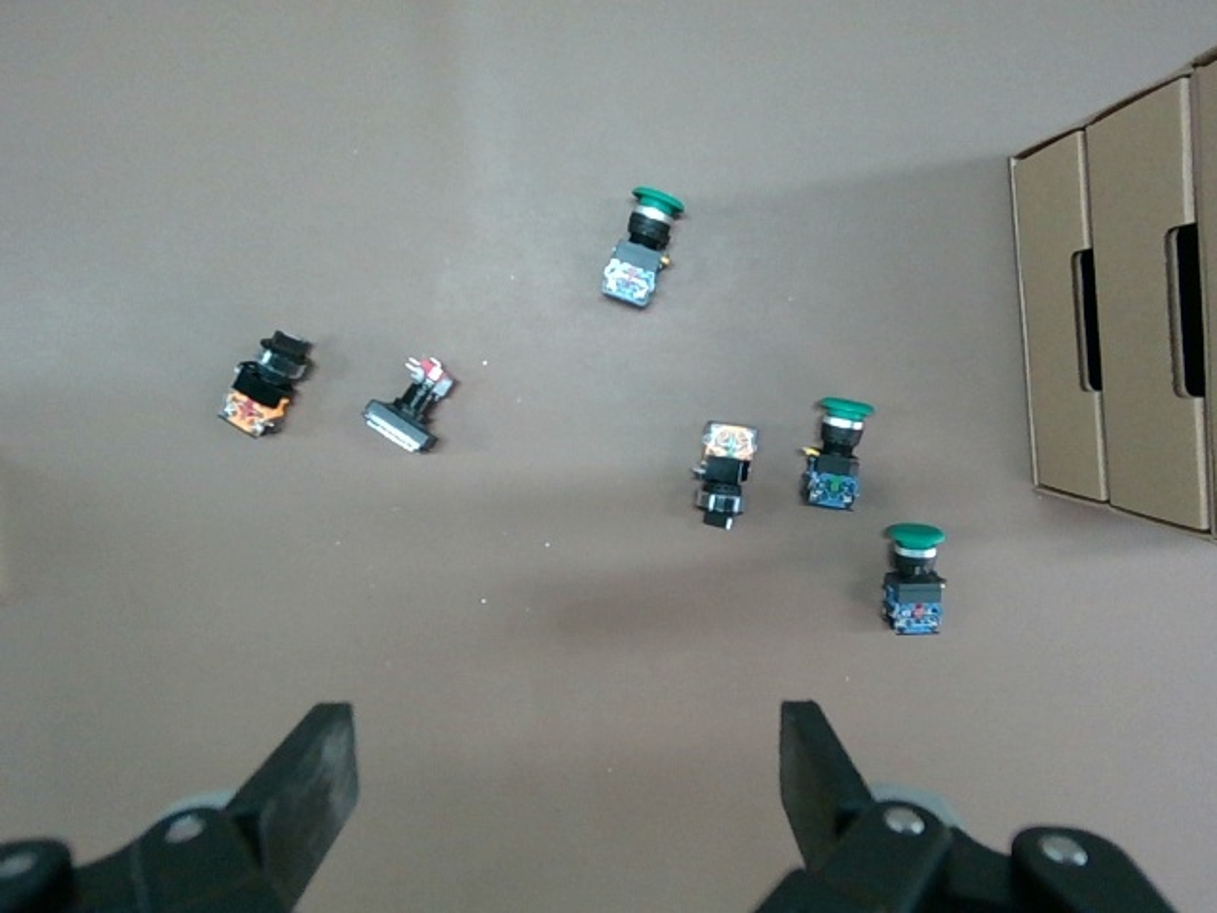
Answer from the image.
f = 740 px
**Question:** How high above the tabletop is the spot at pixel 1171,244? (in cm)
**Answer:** approximately 15.2 cm

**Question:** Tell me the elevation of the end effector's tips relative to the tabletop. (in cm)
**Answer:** approximately 39.9 cm

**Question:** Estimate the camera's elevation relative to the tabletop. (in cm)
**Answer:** approximately 55.4 cm

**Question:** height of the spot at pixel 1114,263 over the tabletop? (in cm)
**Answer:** approximately 10.7 cm

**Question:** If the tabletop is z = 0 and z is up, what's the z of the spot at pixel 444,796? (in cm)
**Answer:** approximately 0.0 cm

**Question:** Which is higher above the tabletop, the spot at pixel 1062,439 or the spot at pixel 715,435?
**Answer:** the spot at pixel 1062,439

